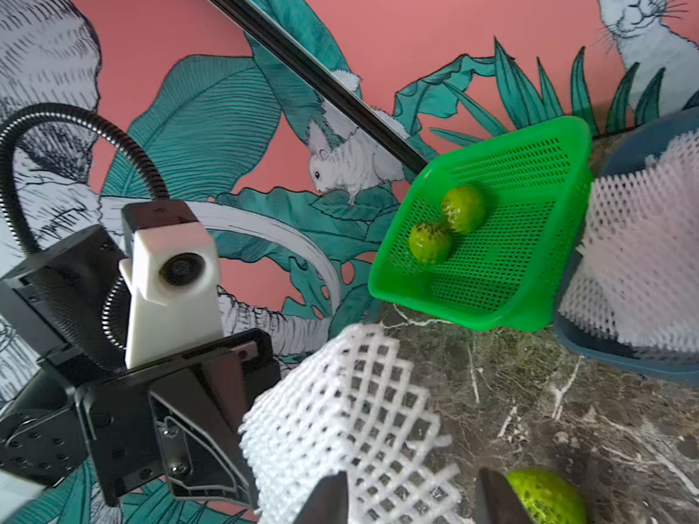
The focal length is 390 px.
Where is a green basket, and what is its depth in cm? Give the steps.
Pixel: (494, 287)
Endpoints: (452, 322), (512, 132)
Size in the image = √((512 − 452)² + (322 − 132)²) = 199 px
True size ≈ 26.8 cm
Distance from the camera = focal length × true size ÷ size in the image = 390 × 26.8 ÷ 199 = 52.5 cm
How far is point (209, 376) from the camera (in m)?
0.209
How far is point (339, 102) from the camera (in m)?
0.804
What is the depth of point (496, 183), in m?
0.633
